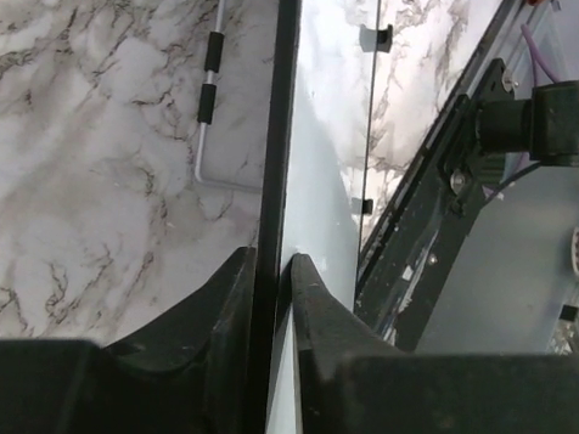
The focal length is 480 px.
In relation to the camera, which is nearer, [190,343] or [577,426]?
[577,426]

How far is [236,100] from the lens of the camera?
1.133ft

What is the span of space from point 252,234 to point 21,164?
0.546ft

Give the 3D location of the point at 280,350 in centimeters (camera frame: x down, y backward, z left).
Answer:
(3.4, -12.2, 0.2)

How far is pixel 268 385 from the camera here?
11.5 centimetres

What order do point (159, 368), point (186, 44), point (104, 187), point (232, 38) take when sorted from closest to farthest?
point (159, 368) < point (104, 187) < point (186, 44) < point (232, 38)

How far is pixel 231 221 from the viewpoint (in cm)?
35.1

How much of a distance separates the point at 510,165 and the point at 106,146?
562 millimetres

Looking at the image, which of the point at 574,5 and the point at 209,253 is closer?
the point at 209,253

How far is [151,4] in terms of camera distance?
0.967 feet

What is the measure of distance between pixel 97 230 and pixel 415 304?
362 millimetres

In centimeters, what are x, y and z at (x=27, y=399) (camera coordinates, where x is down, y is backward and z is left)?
(1.3, -3.3, 1.8)

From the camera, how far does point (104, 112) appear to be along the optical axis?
28.1 centimetres

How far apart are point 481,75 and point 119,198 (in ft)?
1.603

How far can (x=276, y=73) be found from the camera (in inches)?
4.76

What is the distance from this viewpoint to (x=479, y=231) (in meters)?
0.618

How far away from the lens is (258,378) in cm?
11.6

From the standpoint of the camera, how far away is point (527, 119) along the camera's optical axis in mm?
523

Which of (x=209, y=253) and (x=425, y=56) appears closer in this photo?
(x=209, y=253)

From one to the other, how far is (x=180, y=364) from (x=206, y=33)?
298mm

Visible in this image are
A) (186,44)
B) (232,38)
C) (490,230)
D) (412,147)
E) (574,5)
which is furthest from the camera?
(574,5)

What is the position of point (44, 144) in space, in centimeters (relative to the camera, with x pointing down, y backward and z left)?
(-4.0, -26.1, 13.5)

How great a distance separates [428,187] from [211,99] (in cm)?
29.5
